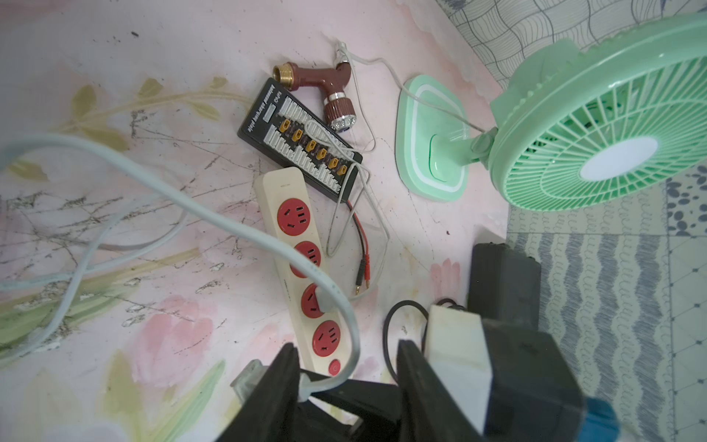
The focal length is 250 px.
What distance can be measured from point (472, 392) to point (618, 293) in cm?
69.6

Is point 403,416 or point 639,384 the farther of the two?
point 639,384

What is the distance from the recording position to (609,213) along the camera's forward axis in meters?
0.561

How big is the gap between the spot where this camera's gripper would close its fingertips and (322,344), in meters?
0.204

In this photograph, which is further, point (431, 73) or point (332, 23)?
point (431, 73)

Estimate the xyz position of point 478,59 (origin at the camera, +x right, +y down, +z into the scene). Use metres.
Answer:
(0.304, -0.341, 0.578)

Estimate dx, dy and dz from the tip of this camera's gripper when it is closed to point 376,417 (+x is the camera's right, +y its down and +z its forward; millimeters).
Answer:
(15, 50, 36)

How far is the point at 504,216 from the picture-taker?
642mm

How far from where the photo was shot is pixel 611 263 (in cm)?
53.9

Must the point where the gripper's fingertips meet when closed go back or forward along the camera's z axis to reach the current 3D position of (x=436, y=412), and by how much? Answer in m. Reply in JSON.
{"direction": "back", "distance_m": 0.032}

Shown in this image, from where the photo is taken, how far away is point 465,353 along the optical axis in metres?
0.083

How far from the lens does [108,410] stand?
0.196 metres

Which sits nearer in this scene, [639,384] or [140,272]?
[140,272]

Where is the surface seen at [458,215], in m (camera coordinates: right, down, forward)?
(0.227, 0.000, 0.512)

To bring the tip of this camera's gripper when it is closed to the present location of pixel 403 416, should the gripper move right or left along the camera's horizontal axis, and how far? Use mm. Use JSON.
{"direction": "right", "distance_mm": 20}

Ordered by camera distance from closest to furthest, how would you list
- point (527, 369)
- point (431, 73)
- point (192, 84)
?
point (527, 369), point (192, 84), point (431, 73)

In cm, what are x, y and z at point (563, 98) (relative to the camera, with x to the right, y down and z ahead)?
(19.0, -9.6, 21.8)

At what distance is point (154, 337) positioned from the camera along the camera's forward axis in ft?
0.704

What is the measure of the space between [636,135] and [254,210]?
0.380 meters

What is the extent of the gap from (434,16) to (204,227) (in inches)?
20.94

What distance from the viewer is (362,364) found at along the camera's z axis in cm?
35.2

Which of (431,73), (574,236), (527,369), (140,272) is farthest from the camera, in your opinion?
(574,236)

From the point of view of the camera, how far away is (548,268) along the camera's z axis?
62.5cm

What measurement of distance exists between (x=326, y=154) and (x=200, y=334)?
0.217 meters

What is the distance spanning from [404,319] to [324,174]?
0.262 m

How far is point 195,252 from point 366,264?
0.209m

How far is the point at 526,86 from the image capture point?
1.063 ft
